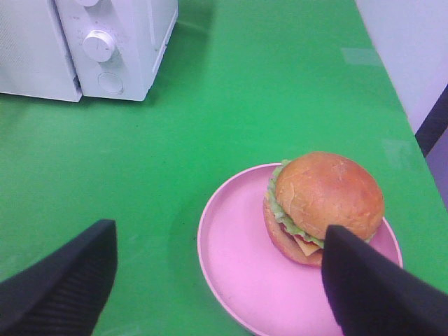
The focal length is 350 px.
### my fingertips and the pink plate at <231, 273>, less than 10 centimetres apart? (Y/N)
N.

